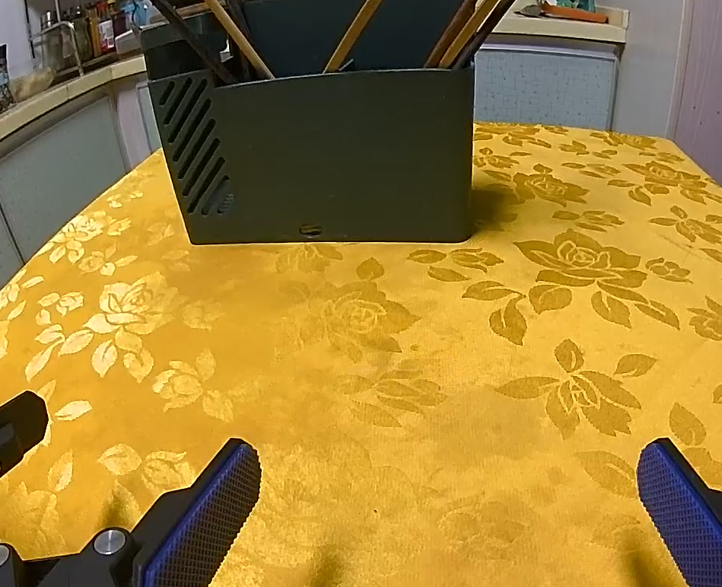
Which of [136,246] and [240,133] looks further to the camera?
[136,246]

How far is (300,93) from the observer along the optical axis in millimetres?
255

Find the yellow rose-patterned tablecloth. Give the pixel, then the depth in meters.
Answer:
[446,389], 0.202 meters

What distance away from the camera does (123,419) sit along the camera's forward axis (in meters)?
0.21

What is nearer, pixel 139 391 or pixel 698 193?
pixel 139 391

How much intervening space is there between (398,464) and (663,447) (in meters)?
0.10

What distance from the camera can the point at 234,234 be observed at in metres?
0.33

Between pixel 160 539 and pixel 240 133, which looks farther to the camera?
pixel 240 133

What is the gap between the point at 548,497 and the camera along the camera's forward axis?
151 mm

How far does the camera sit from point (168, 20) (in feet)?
0.75

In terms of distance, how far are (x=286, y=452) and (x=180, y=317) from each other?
0.411 ft

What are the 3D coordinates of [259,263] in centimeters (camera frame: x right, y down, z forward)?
(-6.8, -2.0, 30.7)

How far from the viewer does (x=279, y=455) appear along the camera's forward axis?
18.4 cm

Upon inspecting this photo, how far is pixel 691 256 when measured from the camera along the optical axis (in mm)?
261

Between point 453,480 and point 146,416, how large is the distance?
149 mm

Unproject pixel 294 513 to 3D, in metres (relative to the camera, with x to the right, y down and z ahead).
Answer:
(-0.028, 0.081, 0.161)

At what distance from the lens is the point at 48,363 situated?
25.0cm

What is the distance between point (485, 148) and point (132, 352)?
368 mm
